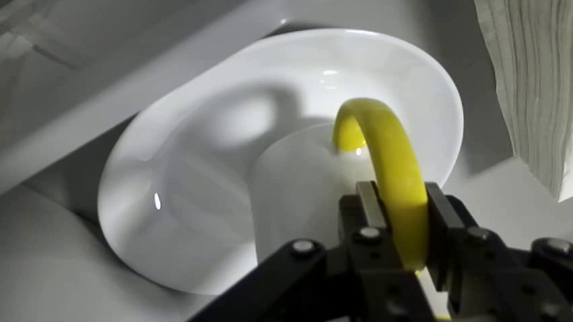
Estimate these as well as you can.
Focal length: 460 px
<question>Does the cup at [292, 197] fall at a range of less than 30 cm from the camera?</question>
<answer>Yep.</answer>
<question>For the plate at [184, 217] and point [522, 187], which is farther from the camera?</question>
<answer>Point [522, 187], I'd say.</answer>
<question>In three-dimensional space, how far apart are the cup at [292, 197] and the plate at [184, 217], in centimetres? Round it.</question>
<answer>Close to 8 cm.</answer>
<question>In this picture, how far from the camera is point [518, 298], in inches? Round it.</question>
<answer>That's 4 in.</answer>
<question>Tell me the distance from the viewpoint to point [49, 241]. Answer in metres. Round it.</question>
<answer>Roughly 0.20 m.</answer>
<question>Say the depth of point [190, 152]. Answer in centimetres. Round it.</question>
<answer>22 cm or so.</answer>
